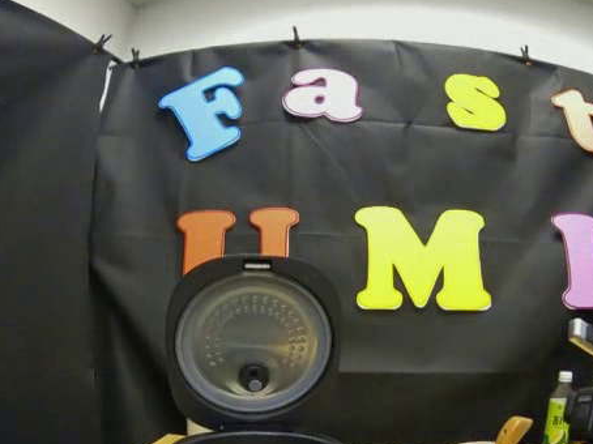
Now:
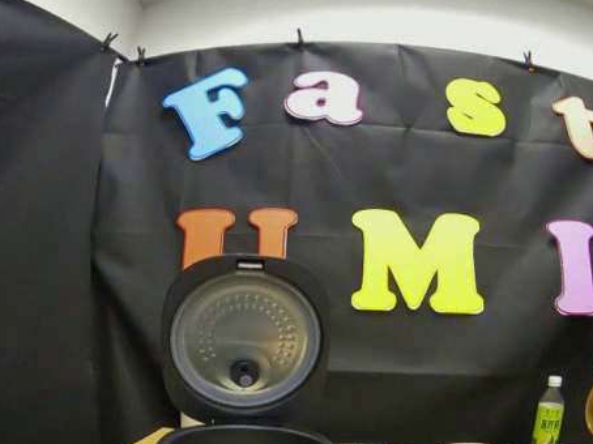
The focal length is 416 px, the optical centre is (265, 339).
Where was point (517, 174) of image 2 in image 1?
[520, 168]
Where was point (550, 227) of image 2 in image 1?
[555, 221]
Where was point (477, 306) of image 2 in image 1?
[484, 302]
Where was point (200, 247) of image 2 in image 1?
[201, 249]
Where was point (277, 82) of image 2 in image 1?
[274, 81]
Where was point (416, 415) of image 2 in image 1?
[426, 415]
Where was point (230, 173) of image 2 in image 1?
[229, 173]
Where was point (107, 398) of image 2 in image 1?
[111, 406]
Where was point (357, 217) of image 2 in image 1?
[360, 215]
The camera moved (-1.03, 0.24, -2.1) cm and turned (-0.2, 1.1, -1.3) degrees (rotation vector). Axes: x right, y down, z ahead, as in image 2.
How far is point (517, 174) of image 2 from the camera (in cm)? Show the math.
Same point in image 1: (520, 168)
Lens distortion: too large to triangulate
Depth ≈ 97.3 cm
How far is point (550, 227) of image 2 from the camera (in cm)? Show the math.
Same point in image 1: (555, 221)
Lens distortion: too large to triangulate
Depth ≈ 93.6 cm
